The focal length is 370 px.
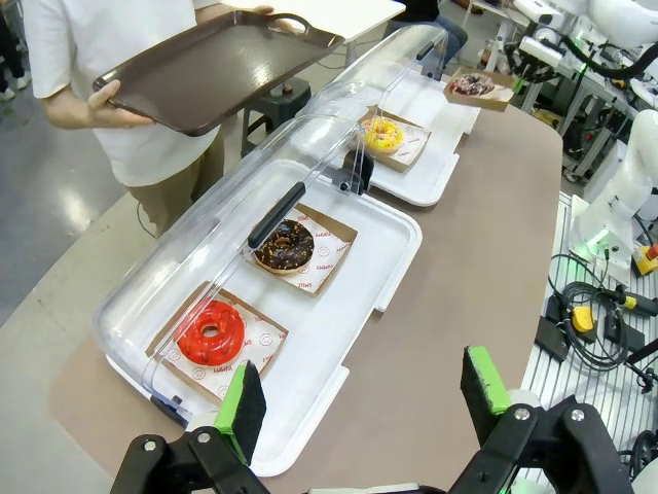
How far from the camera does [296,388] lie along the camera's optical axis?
0.457 meters

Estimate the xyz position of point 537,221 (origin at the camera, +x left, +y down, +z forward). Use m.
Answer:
(-0.426, -0.063, 0.679)

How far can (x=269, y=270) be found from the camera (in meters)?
0.529

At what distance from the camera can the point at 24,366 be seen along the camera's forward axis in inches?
45.03

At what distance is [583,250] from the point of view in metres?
0.829

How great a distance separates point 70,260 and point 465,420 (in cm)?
170.9

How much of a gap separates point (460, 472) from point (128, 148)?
0.824 meters

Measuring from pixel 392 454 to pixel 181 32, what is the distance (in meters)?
0.753

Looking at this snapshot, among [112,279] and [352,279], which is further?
[112,279]

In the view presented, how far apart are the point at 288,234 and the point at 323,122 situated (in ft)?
0.573

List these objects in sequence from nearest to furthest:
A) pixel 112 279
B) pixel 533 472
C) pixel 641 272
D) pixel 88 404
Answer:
pixel 88 404 → pixel 533 472 → pixel 641 272 → pixel 112 279

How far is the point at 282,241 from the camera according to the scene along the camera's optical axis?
0.559 metres

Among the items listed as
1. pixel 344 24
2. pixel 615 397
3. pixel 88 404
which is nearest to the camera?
pixel 88 404

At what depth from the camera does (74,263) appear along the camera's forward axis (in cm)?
143.4

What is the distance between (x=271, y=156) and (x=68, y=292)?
141.3 cm

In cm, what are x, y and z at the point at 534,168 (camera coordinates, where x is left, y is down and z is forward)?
(-48.4, -19.9, 77.3)

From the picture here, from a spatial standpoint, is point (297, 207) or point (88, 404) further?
point (297, 207)

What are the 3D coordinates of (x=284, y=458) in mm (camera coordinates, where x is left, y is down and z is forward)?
(53, 244, 394)

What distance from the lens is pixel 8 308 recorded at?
1.261 metres

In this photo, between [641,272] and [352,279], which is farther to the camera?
[641,272]

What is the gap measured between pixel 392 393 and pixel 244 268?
27.9 cm

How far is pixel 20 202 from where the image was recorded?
1.579 metres

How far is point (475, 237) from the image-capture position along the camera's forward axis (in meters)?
0.639
